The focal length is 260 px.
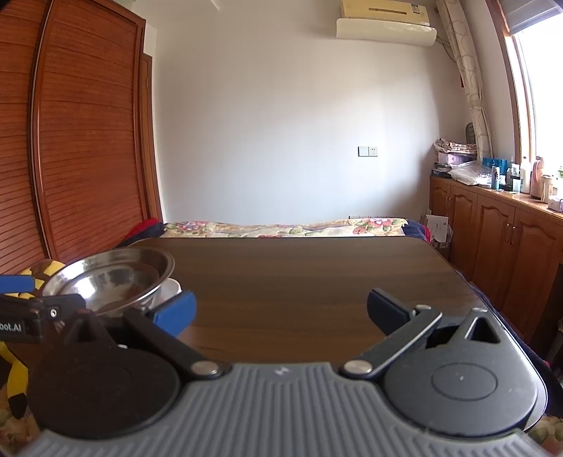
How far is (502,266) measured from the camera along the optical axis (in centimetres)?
105.9

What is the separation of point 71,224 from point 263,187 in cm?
163.1

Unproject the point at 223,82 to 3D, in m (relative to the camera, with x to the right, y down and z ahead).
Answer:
(-0.545, -1.344, 2.009)

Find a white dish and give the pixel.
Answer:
(172,287)

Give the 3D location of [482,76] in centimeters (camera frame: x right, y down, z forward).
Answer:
(156.4, -124.9, 132.6)

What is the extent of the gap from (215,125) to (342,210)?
4.411ft

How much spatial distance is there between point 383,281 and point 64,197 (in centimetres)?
114.8

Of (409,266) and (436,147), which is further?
(436,147)

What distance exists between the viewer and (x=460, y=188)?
153.8 cm

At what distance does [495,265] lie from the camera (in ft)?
3.689

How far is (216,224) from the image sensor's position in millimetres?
1624

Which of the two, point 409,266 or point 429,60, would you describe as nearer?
point 409,266

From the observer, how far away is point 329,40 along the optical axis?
5.887 ft

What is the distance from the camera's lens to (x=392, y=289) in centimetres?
33.1

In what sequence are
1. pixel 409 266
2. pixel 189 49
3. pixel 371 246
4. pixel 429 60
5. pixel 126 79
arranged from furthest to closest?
1. pixel 189 49
2. pixel 429 60
3. pixel 126 79
4. pixel 371 246
5. pixel 409 266

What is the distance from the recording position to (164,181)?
234.3 cm

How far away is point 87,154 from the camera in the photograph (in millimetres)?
898

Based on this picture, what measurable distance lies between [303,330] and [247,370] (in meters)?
0.224

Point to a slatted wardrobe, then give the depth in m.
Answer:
(88, 140), 0.886 m
